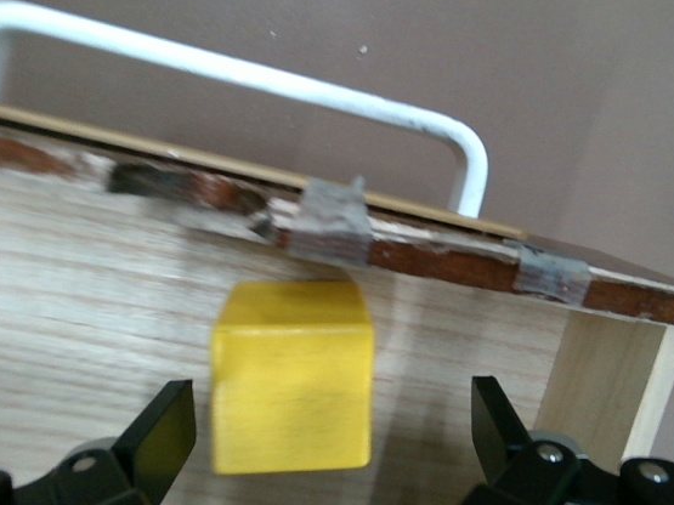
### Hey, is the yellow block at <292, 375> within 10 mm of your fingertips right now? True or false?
False

